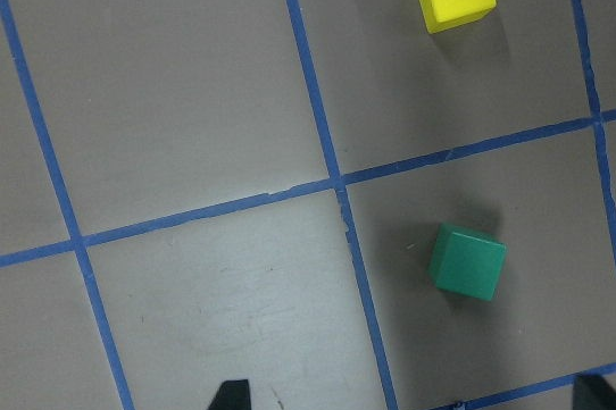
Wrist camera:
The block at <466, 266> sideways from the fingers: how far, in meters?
Right: 0.07m
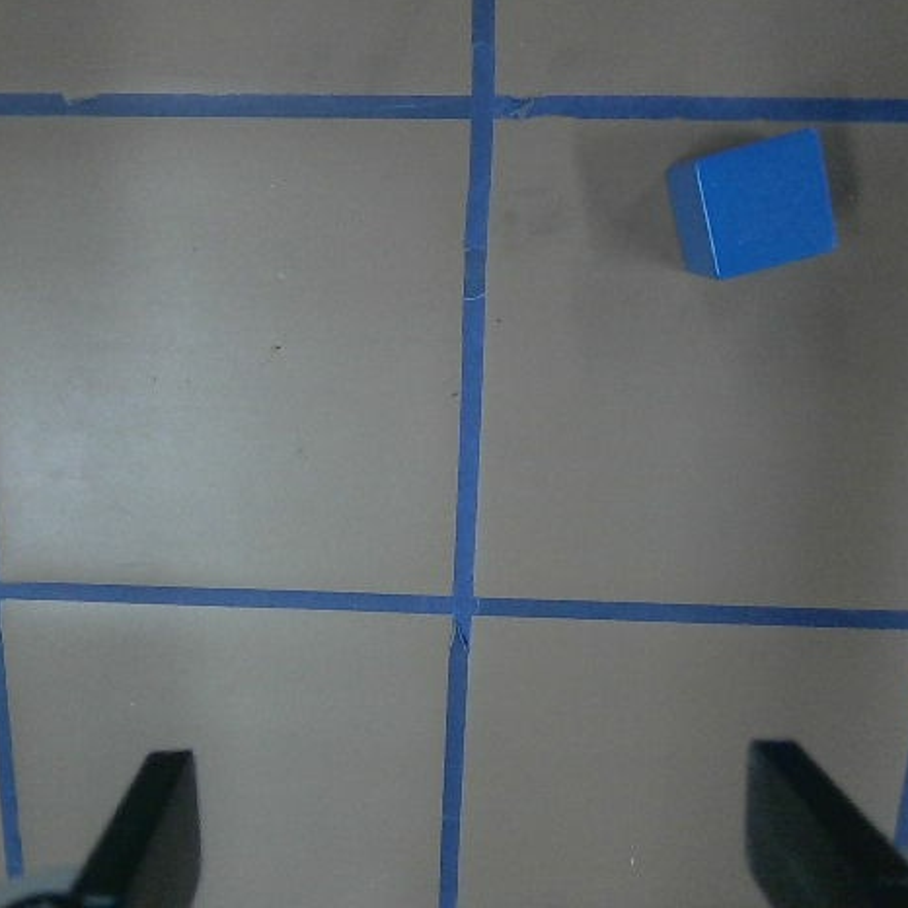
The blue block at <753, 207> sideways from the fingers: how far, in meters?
Right: 0.13m
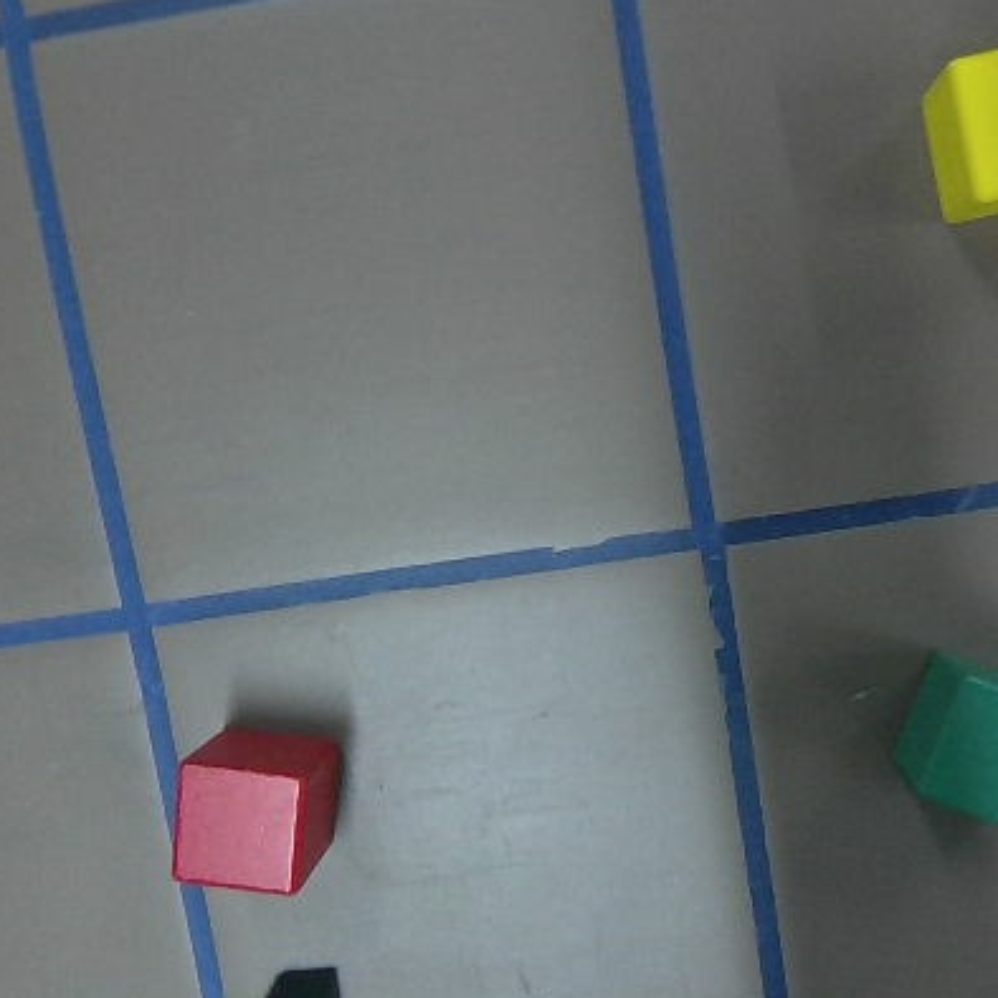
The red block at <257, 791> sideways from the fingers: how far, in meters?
Left: 0.14m
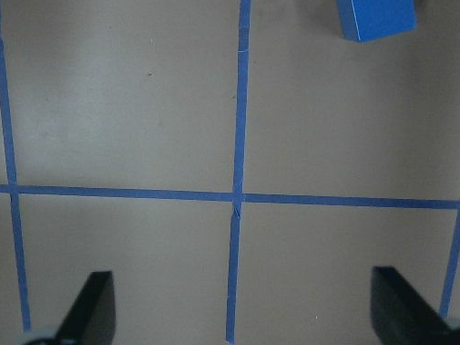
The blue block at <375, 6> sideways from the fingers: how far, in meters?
Right: 0.13m
